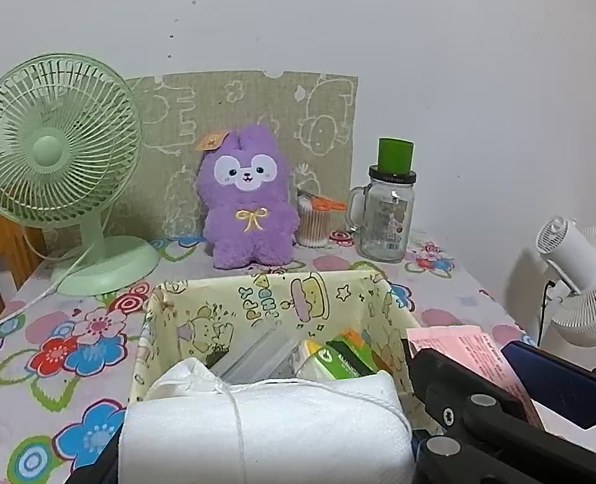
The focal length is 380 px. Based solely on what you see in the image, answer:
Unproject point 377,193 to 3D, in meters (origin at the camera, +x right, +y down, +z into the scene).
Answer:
(0.117, -0.075, 0.560)

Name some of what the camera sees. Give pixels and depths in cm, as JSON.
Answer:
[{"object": "yellow cartoon-print fabric bin", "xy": [206, 314], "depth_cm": 30.9}, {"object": "green desk fan", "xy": [56, 166], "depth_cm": 35.6}, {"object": "pink packet", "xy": [473, 352], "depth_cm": 13.8}, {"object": "purple plush toy", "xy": [246, 197], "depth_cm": 53.4}, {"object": "cotton-swab cup", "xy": [314, 224], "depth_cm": 61.1}, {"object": "green lid", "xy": [395, 156], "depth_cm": 53.8}]

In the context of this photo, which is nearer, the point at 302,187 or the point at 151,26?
the point at 151,26

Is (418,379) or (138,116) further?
(138,116)

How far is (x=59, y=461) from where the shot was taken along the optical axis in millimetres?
223

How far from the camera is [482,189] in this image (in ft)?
2.399

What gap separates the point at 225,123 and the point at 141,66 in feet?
0.563

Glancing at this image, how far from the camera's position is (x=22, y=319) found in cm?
39.9

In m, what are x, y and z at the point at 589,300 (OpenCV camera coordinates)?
(0.608, 0.079, 0.619)

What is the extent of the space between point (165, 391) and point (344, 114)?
606 mm

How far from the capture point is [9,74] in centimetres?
30.4

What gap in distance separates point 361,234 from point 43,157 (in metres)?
0.457

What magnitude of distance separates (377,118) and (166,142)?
356 mm

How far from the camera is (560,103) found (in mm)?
681

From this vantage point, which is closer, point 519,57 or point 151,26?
point 151,26

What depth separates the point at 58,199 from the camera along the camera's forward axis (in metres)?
0.379

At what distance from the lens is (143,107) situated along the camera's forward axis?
0.561m

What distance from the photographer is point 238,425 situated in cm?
8.7
